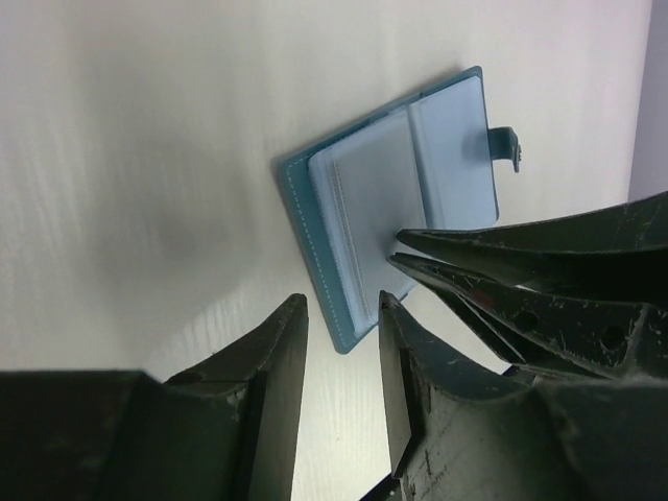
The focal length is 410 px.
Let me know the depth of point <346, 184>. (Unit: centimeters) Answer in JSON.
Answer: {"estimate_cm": 18.1}
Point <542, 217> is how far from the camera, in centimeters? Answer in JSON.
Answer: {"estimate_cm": 37.2}
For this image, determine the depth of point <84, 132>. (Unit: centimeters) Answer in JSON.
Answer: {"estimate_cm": 11.6}
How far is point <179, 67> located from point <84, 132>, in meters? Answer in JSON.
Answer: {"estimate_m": 0.037}
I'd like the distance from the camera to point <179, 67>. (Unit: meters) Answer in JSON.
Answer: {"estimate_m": 0.132}
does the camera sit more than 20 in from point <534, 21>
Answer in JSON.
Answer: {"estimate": false}
